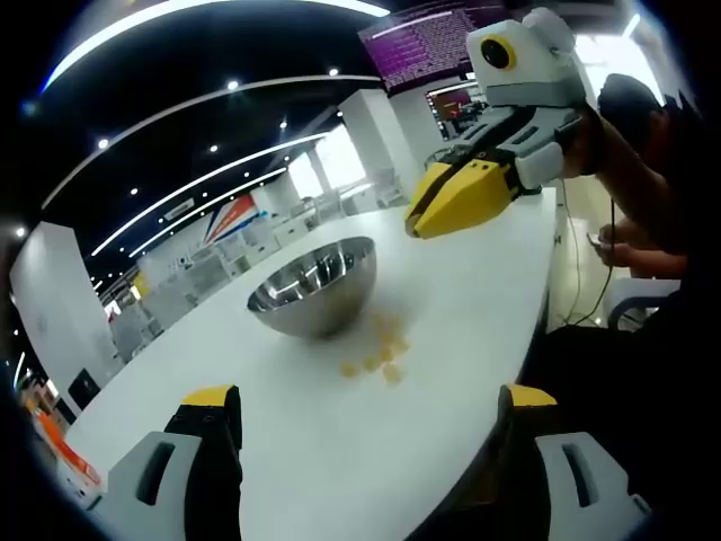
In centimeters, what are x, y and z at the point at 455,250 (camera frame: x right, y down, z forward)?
(15.5, -4.6, 41.3)

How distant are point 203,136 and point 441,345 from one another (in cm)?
436.5

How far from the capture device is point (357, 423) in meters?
0.18

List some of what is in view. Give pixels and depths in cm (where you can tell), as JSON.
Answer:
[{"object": "person", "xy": [648, 241]}, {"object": "stainless steel bowl", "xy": [316, 287]}, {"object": "white table", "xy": [462, 304], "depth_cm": 27.5}]

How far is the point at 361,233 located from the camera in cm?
79.1

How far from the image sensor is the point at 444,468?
0.12m

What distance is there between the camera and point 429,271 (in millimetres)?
384

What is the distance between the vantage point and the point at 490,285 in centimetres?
28.2

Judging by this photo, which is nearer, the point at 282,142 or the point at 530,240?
the point at 530,240

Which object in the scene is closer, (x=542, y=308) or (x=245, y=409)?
(x=542, y=308)

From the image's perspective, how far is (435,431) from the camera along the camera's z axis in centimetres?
15.0

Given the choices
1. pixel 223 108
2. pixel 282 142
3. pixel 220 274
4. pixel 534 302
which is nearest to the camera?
pixel 534 302

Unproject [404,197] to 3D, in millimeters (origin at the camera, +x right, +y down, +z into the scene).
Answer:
(613, -1359, 3985)

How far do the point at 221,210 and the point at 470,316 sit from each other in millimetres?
7084

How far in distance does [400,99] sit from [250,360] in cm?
526.3

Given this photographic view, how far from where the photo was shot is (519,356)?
174 millimetres

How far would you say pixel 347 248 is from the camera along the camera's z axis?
38.7 centimetres

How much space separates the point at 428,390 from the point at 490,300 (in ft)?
0.45
